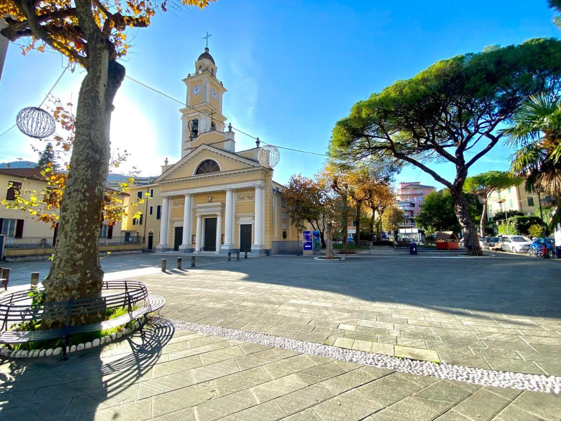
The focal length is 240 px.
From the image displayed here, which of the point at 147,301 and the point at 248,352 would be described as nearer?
the point at 248,352

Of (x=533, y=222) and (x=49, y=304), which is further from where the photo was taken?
(x=533, y=222)

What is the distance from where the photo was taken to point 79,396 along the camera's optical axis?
7.22 ft

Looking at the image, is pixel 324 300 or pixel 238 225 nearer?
pixel 324 300

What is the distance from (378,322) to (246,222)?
19.4 metres

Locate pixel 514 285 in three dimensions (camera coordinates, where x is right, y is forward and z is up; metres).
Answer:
(6.66, 6.93, -2.12)

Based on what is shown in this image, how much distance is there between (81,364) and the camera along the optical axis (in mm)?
2816

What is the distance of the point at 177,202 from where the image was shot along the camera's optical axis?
2672 centimetres

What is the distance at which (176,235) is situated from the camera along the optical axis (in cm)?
2622

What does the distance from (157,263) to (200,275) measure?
22.3 ft

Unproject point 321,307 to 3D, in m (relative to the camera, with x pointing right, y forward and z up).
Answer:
(0.85, 5.05, -2.01)

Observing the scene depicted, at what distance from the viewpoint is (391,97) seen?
49.9 ft

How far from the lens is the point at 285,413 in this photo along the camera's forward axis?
194 centimetres

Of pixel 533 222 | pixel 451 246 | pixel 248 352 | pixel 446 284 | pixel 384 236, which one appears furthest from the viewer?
pixel 384 236

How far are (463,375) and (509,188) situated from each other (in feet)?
166

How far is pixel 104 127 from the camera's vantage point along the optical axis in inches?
163

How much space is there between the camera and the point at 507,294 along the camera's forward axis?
5.87 metres

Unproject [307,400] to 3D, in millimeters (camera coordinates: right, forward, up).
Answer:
(237, 2115, -1647)

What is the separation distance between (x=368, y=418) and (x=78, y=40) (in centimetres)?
751

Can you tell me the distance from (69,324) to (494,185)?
139 feet

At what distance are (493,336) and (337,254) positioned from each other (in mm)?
17687

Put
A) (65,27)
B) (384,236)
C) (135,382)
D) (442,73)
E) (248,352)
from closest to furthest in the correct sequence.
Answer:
(135,382), (248,352), (65,27), (442,73), (384,236)

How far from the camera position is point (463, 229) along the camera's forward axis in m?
16.9
